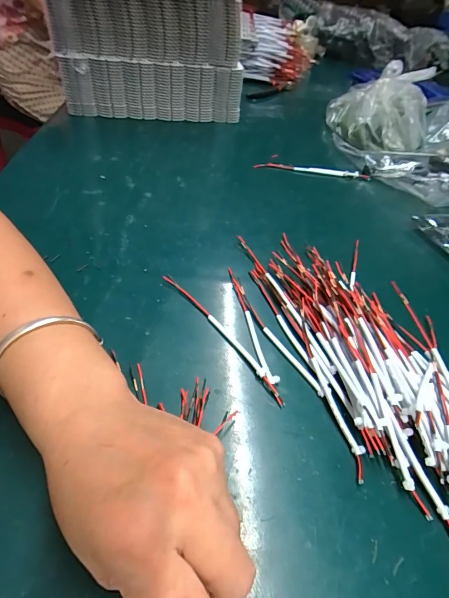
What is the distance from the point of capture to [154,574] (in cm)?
12.3

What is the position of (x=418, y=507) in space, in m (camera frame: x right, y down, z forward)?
(0.123, 0.132, 0.215)

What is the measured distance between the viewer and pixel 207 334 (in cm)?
29.4

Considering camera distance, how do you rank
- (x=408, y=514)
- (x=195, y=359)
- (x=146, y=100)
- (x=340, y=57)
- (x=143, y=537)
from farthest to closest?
1. (x=340, y=57)
2. (x=146, y=100)
3. (x=195, y=359)
4. (x=408, y=514)
5. (x=143, y=537)

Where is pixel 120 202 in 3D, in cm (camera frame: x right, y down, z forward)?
(-12.8, -11.8, 41.8)

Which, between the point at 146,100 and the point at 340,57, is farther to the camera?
the point at 340,57

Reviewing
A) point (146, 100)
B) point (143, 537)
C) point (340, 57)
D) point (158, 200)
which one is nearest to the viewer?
point (143, 537)

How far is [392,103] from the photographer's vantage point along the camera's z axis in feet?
1.985

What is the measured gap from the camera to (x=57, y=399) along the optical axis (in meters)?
0.182

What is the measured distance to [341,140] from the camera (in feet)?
1.927

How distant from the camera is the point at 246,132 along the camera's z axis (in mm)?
603

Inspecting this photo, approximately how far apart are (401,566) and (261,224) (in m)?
0.334

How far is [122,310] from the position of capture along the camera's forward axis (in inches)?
12.00

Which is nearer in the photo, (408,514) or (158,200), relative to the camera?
(408,514)

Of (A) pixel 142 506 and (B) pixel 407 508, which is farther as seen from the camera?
(B) pixel 407 508

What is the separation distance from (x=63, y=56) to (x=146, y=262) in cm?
40.6

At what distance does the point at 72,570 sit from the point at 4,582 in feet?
0.110

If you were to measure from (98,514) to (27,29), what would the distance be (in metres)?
1.262

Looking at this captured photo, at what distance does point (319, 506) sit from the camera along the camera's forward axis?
0.695 ft

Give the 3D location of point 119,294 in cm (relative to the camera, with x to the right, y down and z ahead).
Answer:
(-9.8, -0.4, 31.8)

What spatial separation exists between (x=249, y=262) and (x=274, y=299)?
0.060m

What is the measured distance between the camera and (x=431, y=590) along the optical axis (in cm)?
18.8

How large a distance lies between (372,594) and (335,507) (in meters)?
0.042
